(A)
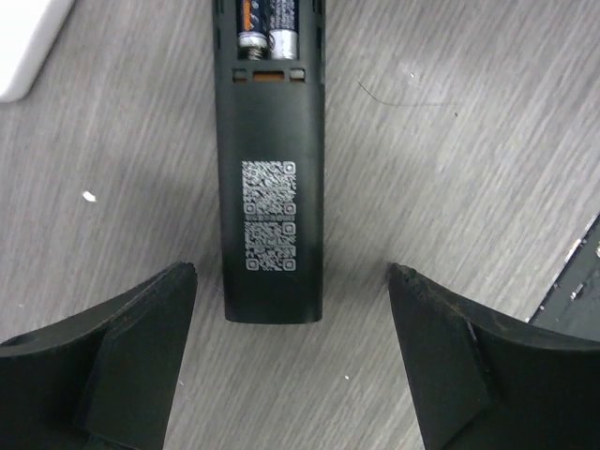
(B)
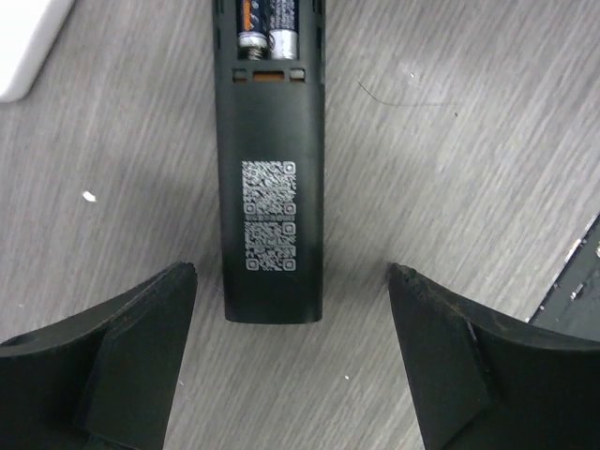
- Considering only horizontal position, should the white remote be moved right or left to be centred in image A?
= right
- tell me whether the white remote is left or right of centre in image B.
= left
